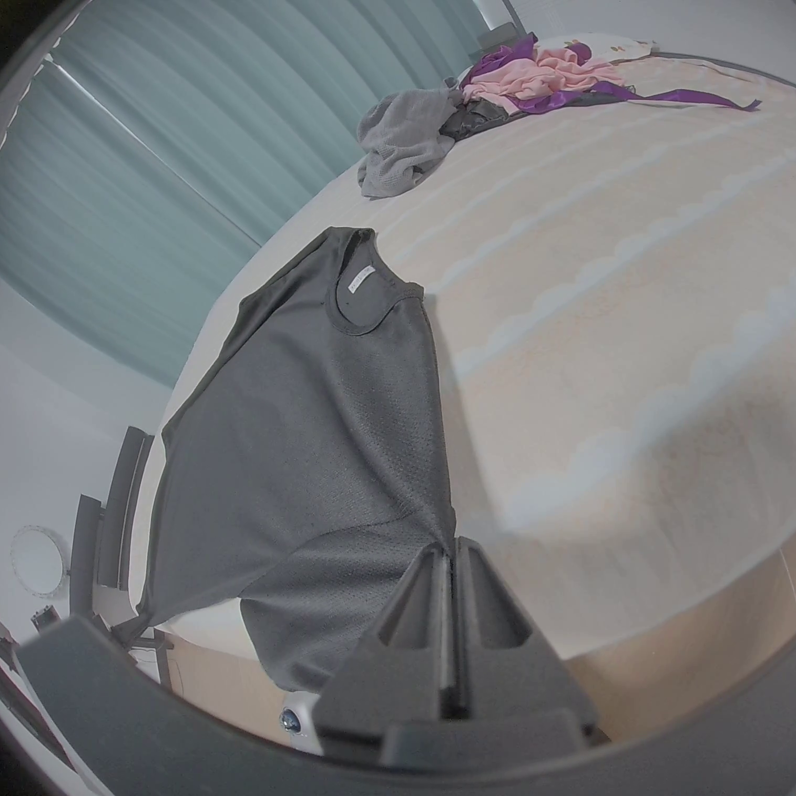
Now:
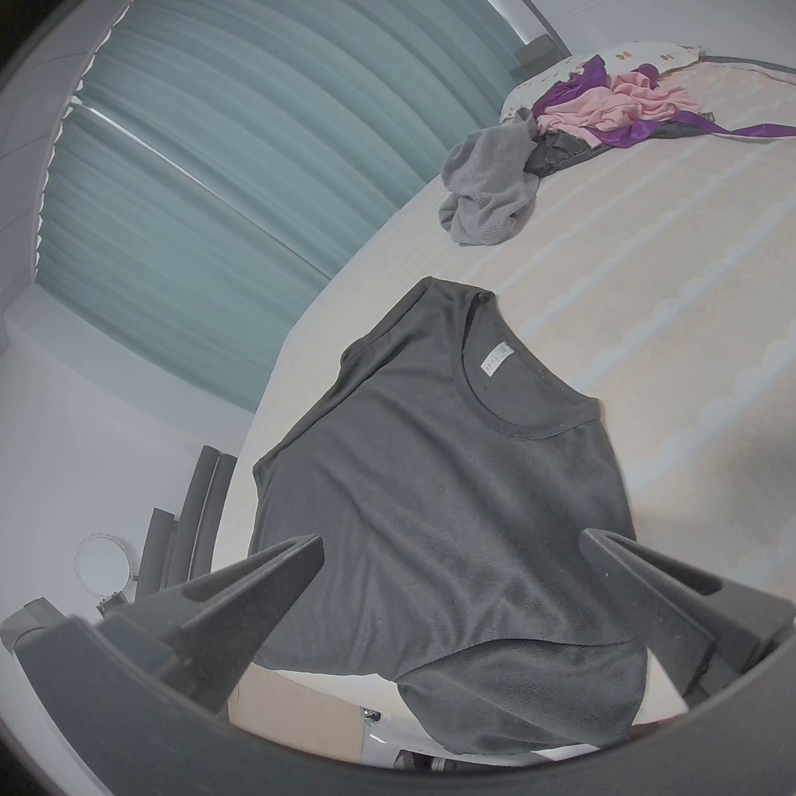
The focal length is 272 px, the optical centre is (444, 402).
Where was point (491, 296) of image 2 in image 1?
[371, 233]
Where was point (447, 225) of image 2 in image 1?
[362, 182]
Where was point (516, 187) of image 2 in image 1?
[424, 144]
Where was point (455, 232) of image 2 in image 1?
[365, 187]
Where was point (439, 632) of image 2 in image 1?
[281, 539]
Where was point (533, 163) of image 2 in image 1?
[450, 126]
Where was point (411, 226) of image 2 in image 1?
[339, 190]
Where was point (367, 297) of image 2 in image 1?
[284, 254]
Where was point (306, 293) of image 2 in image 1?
[235, 260]
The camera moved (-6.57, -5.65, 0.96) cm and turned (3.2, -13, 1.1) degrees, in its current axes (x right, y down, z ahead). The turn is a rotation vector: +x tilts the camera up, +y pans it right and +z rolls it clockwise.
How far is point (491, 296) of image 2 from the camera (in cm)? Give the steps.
In image 1: (371, 233)
Lens distortion: too large to triangulate
Depth ≈ 28.5 cm
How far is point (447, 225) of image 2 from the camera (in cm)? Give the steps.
In image 1: (362, 182)
Lens distortion: too large to triangulate
Depth ≈ 46.3 cm
